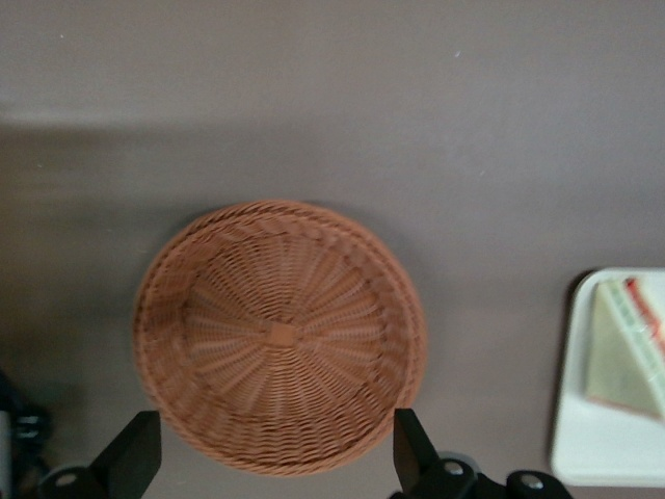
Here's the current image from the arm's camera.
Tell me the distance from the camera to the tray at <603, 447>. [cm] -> Approx. 47.8 centimeters
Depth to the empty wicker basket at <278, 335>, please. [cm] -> Approx. 44.0 centimeters
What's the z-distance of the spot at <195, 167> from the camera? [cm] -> Approx. 42.0 centimeters
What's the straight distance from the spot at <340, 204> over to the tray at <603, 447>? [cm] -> Approx. 42.6 centimeters
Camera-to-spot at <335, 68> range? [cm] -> Approx. 40.2 centimeters
